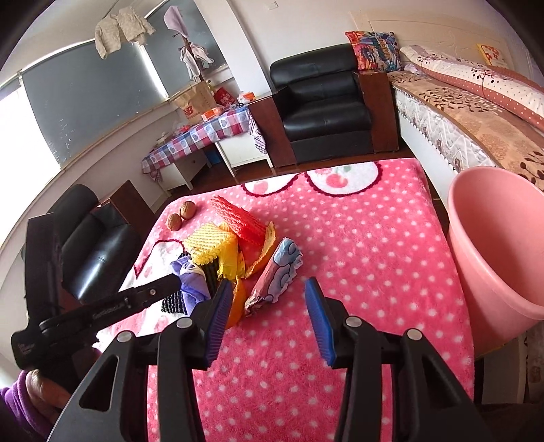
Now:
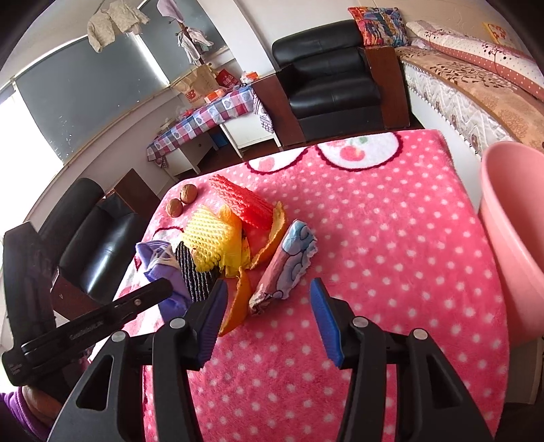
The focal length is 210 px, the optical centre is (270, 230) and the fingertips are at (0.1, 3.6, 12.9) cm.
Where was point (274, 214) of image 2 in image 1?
[266, 232]
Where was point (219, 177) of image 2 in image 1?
[219, 198]
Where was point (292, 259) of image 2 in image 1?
[282, 269]
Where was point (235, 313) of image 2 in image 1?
[232, 314]
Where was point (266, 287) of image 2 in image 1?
[259, 291]
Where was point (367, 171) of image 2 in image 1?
[349, 197]
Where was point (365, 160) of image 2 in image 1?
[348, 187]
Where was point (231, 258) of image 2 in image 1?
[228, 268]
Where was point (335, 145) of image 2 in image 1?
[322, 173]
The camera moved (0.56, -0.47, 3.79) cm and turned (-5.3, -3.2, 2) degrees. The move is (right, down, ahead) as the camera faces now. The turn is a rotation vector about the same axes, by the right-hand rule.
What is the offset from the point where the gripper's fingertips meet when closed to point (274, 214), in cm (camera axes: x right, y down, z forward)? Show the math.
Match in image 1: (266, 232)
Lens distortion: small
Without the rotation = (266, 232) rotated by (5.3, 3.2, -2) degrees = (277, 212)
Shift in x = 277 - 274 = 3 px, too small to triangulate
Estimated depth ≈ 21.6 cm
Right of the camera = (x - centre x) · depth / focal length = (274 - 270) · 21.6 / 210 = 0.4 cm
Down from the camera = (y - centre y) · depth / focal length = (214 - 230) · 21.6 / 210 = -1.6 cm
From the fingertips = (right, down, depth) - fingertips = (0.4, -1.6, 21.6) - (0.1, 3.6, 12.9) = (0.3, -5.2, 8.7) cm
Would closing now pinch that exact spot? no
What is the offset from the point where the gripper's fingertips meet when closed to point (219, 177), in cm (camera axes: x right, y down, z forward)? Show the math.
Match in image 1: (219, 198)
Lens distortion: too large to triangulate
Estimated depth ≈ 24.2 cm
Right of the camera ≈ -6.2 cm
Down from the camera ≈ -6.3 cm
From the fingertips = (right, down, depth) - fingertips = (-6.2, -6.3, 24.2) - (0.1, 3.6, 12.9) = (-6.3, -9.9, 11.3) cm
Would closing now pinch that exact spot? no
